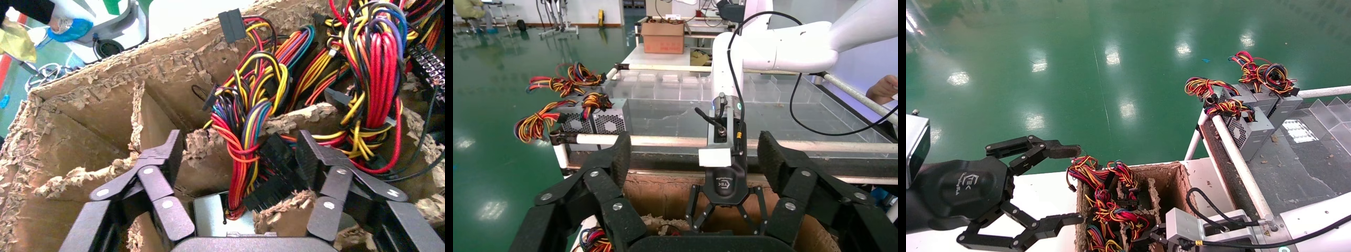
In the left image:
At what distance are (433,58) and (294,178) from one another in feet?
0.40

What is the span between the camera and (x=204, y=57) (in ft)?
0.68

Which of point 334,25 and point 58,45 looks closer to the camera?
point 334,25

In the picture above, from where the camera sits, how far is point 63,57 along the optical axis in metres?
2.00

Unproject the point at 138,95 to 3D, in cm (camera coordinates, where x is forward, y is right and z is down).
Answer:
(19.9, -7.5, -2.9)

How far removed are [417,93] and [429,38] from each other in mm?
50

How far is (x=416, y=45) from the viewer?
15.8cm

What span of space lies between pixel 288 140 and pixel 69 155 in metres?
0.21

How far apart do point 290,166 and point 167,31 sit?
65.4 centimetres

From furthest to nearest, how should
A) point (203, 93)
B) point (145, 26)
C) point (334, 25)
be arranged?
point (145, 26), point (203, 93), point (334, 25)

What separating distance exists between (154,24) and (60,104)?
594 mm

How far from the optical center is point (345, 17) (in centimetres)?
16.9

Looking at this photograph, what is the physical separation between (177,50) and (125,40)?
1706 mm

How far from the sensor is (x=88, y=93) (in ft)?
0.71

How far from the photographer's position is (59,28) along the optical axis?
1441 millimetres

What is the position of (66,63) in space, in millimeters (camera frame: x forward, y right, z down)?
(1918, -1334, -548)

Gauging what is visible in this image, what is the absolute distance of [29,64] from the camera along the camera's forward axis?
2.00 meters

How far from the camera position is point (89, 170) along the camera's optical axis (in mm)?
244

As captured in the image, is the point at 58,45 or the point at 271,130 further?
the point at 58,45

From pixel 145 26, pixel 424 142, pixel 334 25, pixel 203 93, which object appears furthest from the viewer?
pixel 145 26

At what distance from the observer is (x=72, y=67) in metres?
1.85

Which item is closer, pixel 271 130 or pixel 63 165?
pixel 271 130

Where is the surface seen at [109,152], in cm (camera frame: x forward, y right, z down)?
(28.0, -14.1, 2.9)
